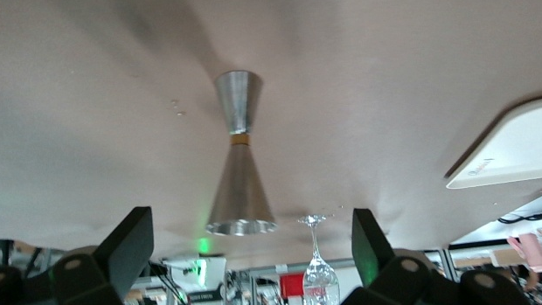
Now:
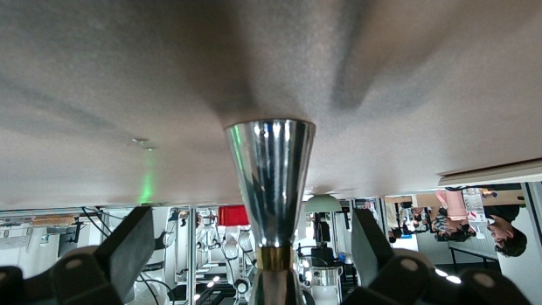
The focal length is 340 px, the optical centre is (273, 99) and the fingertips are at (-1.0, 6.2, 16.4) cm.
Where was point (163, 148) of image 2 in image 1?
[188, 111]
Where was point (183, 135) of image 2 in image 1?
[195, 93]
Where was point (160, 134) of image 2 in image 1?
[182, 90]
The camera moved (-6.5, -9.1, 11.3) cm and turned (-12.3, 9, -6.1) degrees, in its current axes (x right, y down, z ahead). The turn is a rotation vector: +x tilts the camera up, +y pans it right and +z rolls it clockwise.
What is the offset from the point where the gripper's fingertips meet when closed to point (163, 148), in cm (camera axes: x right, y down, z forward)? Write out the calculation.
In image 1: (188, 111)
Lens distortion: small
With the camera's turn undone = (188, 111) rotated by (12.3, -9, 6.1) degrees = (129, 23)
Disparity in y = 23 - 148 = -125 px
Pixels from centre = 23 - 99 = -76 px
Depth = (focal length * move down - pixels from centre * move ahead) / disparity = (340 * (-9.1) - (-76) * 11.3) / (-125) = (-3094 - (-858.8)) / (-125) = -2235.2 / (-125) = 17.9 cm
Right of the camera = (x - centre x) * depth / focal length = (163 - 273) * 17.9 / 340 = -5.8 cm
Down from the camera = (y - centre y) * depth / focal length = (148 - 99) * 17.9 / 340 = 2.6 cm
Offset = (right, down, depth) - fingertips = (-5.8, 2.6, 17.9) - (-1.0, 6.2, 16.4) = (-4.8, -3.6, 1.5) cm
Between the fingers? no
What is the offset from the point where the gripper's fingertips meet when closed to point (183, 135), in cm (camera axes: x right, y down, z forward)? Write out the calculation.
In image 1: (195, 93)
Lens distortion: small
With the camera's turn undone = (195, 93) rotated by (12.3, -9, 6.1) degrees = (138, 4)
Disparity in y = 4 - 135 = -131 px
Pixels from centre = 4 - 99 = -95 px
Depth = (focal length * move down - pixels from centre * move ahead) / disparity = (340 * (-9.1) - (-95) * 11.3) / (-131) = (-3094 - (-1073.5)) / (-131) = -2020.5 / (-131) = 15.4 cm
Right of the camera = (x - centre x) * depth / focal length = (183 - 273) * 15.4 / 340 = -4.1 cm
Down from the camera = (y - centre y) * depth / focal length = (135 - 99) * 15.4 / 340 = 1.6 cm
Offset = (right, down, depth) - fingertips = (-4.1, 1.6, 15.4) - (-1.0, 6.2, 16.4) = (-3.1, -4.6, -1.0) cm
Between the fingers? no
